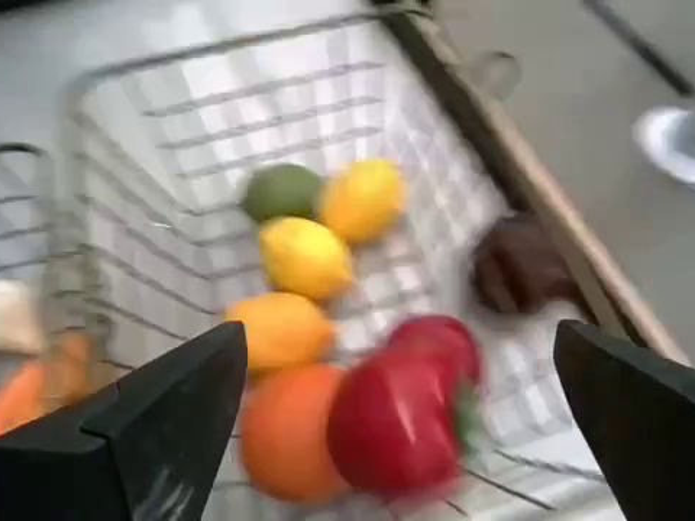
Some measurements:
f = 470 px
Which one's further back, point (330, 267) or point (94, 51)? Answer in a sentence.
Of point (330, 267) and point (94, 51), the more distant from the viewpoint is point (94, 51).

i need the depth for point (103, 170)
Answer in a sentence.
The depth of point (103, 170) is 39.8 cm.

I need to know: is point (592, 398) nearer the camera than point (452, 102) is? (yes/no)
Yes

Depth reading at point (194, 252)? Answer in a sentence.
Relative to the camera, point (194, 252) sits at a depth of 36.2 cm.

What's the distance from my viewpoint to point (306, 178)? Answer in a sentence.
From the viewpoint of this photo, point (306, 178) is 33.6 cm away.

